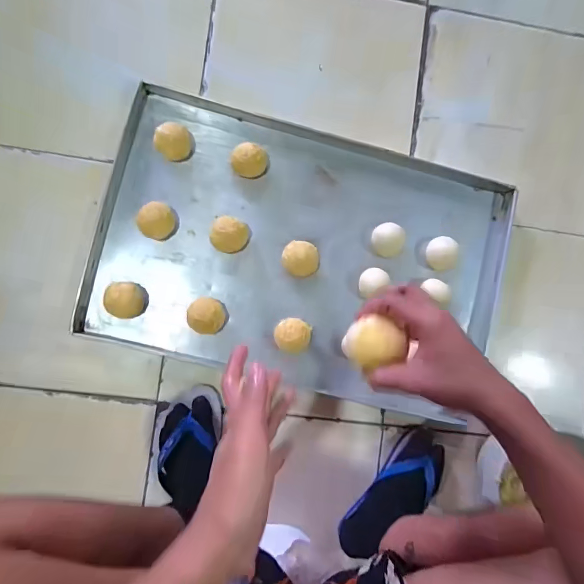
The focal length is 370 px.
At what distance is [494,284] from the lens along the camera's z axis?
2.270ft

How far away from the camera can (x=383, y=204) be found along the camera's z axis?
0.668 meters

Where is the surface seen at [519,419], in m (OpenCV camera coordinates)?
(0.185, 0.104, 0.305)

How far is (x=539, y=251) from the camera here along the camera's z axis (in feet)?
2.433

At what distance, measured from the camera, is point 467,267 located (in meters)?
0.726

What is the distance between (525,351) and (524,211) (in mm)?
284

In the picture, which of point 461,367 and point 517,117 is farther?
point 517,117

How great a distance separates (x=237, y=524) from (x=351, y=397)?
484mm

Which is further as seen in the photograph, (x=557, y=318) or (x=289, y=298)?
(x=557, y=318)

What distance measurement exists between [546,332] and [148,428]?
0.784 meters

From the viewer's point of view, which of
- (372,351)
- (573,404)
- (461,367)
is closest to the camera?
(461,367)

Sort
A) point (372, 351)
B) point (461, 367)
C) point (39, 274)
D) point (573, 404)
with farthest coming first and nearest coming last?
point (573, 404) → point (39, 274) → point (372, 351) → point (461, 367)

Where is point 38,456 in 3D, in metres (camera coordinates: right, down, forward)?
(-0.435, 0.283, 0.642)

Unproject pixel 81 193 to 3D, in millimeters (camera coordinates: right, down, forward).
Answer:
(-364, -170, 647)

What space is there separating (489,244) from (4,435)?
0.923 m

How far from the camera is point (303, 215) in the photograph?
66.6cm

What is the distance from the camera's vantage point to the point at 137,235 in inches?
25.53

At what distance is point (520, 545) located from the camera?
0.409 metres

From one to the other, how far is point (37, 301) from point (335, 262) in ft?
1.705

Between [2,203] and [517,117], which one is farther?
[517,117]

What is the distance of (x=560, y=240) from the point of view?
736 mm

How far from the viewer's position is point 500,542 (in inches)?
16.78
